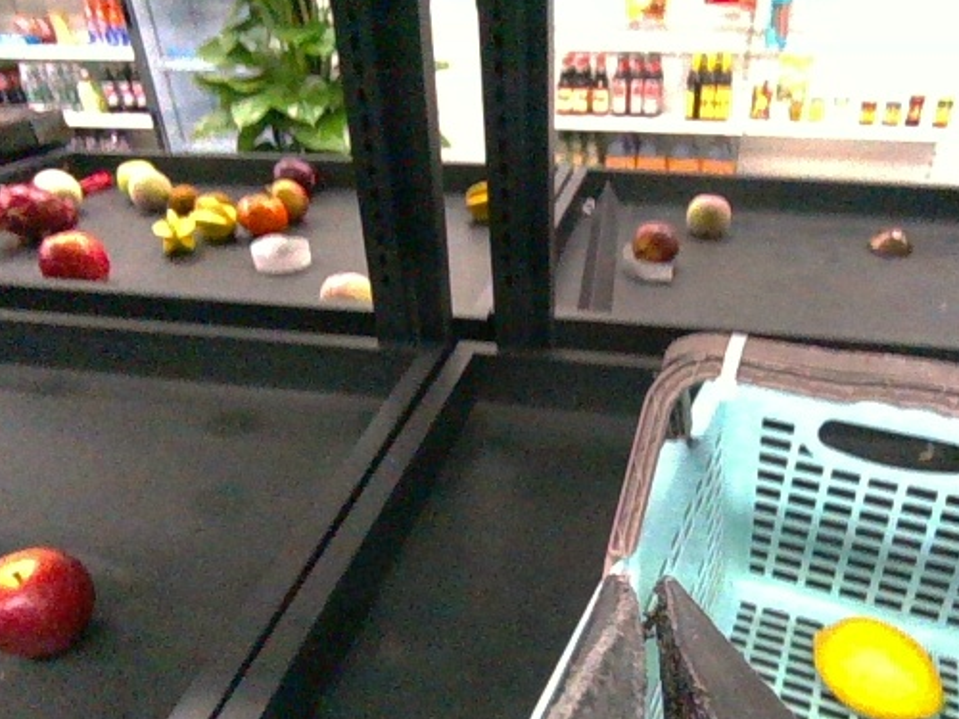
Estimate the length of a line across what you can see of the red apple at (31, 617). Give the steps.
Actual size ≈ 8.6 cm
Endpoints: (31, 547), (31, 658)
Size in pixels = 658 - 547 = 111 px
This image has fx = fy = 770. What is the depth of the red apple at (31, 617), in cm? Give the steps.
Depth = focal length × actual size / size in pixels = 770 × 8.6 / 111 = 59.7 cm
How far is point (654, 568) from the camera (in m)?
0.446
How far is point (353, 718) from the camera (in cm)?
55.1
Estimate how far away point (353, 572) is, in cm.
61.6
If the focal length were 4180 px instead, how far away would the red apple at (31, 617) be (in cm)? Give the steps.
Depth = focal length × actual size / size in pixels = 4180 × 8.6 / 111 = 323.9 cm
